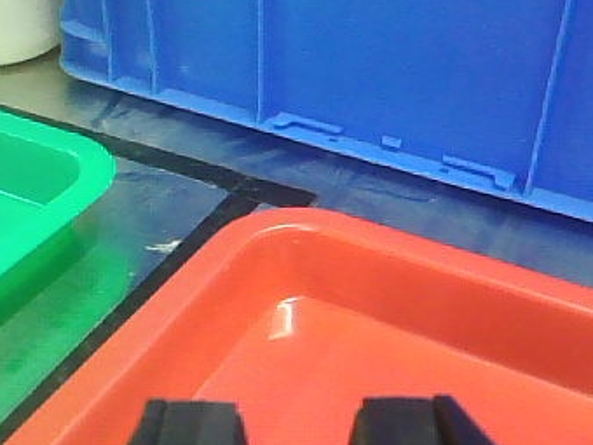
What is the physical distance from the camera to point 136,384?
272 mm

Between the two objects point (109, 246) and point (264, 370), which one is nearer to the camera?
point (264, 370)

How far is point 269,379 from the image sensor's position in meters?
0.301

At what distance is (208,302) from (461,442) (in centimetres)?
20.5

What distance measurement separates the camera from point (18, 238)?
320 millimetres

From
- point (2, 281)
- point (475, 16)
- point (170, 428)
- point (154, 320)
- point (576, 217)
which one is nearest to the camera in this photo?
point (170, 428)

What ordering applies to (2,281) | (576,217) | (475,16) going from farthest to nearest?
(576,217), (475,16), (2,281)

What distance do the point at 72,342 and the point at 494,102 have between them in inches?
7.96

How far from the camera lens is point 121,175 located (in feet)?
1.359

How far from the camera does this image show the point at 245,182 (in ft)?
1.340

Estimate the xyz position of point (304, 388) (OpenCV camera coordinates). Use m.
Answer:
(0.003, 0.058, 0.299)

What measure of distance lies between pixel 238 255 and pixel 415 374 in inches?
3.04

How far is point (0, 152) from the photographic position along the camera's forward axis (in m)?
0.386

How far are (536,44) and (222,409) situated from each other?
27.8 centimetres

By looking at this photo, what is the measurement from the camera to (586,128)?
359mm

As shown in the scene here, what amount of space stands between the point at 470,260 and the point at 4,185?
21.3cm

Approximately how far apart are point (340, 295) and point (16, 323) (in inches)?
4.86

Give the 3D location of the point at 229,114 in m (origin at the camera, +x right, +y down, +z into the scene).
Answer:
(-0.034, -0.055, 0.441)

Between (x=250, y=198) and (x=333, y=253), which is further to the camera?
(x=250, y=198)

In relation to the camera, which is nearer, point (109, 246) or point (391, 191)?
point (109, 246)

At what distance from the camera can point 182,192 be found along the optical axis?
1.318 feet

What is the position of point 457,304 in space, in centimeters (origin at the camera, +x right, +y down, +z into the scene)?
(5.8, 3.0, 30.8)

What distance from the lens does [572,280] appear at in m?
0.351
